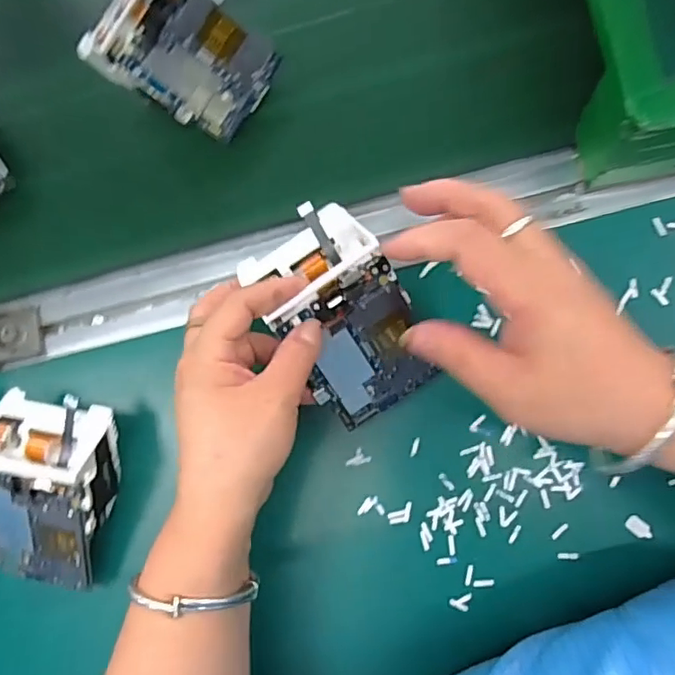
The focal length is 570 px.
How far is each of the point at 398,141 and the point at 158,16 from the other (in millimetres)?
170

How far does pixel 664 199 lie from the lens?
346mm

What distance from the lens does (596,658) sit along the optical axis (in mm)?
219

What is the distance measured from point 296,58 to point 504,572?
35.1 centimetres

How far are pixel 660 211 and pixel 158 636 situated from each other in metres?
0.363

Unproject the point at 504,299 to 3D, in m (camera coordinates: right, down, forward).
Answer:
(0.069, -0.015, 0.235)

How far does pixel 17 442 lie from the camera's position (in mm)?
337

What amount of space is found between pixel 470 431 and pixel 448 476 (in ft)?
0.100

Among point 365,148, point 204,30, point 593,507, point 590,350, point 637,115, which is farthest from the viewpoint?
point 365,148

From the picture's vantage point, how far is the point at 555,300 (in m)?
0.231

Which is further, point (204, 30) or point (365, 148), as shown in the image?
point (365, 148)

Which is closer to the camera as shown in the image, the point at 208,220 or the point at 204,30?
the point at 204,30

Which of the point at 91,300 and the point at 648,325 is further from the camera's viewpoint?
the point at 91,300

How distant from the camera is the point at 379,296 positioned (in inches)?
12.53

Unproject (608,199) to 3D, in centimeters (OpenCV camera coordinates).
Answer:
(16.3, -8.2, 35.0)

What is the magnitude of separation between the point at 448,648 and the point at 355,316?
8.05 inches

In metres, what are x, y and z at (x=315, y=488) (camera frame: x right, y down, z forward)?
(-0.014, 0.097, 0.358)

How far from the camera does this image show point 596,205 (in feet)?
1.154

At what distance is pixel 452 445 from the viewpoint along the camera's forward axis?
1.134ft

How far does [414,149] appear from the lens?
0.410 meters

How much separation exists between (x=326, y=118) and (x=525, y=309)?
228 mm

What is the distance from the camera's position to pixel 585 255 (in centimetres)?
35.3

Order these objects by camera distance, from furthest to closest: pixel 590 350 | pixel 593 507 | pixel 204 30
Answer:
pixel 204 30 > pixel 593 507 > pixel 590 350
